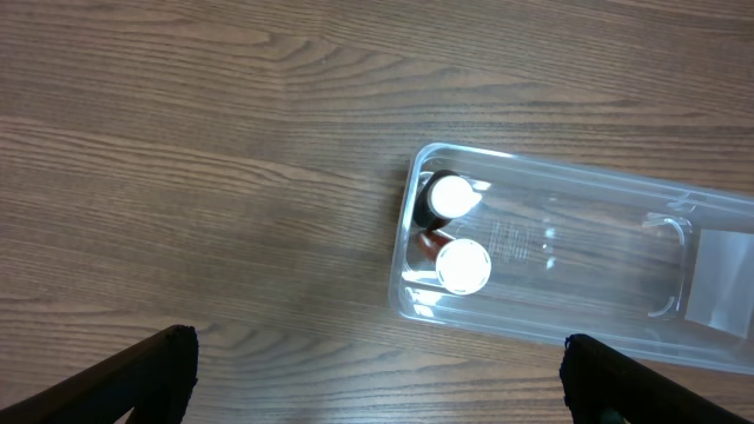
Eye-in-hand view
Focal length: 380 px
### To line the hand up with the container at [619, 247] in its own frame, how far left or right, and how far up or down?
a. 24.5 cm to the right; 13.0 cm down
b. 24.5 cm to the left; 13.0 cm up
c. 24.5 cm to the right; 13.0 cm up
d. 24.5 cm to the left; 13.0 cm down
a.

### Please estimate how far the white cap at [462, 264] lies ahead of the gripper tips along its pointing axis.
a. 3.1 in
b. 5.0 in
b.

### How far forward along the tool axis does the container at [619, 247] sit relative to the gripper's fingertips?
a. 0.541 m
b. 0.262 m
b.

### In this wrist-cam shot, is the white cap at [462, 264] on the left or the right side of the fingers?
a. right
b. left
a.

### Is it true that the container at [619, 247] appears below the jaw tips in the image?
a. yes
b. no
b.

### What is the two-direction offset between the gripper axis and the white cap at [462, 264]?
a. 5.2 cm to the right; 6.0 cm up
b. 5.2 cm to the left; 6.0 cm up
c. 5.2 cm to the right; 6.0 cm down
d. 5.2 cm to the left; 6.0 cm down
c.

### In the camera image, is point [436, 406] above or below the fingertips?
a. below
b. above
a.

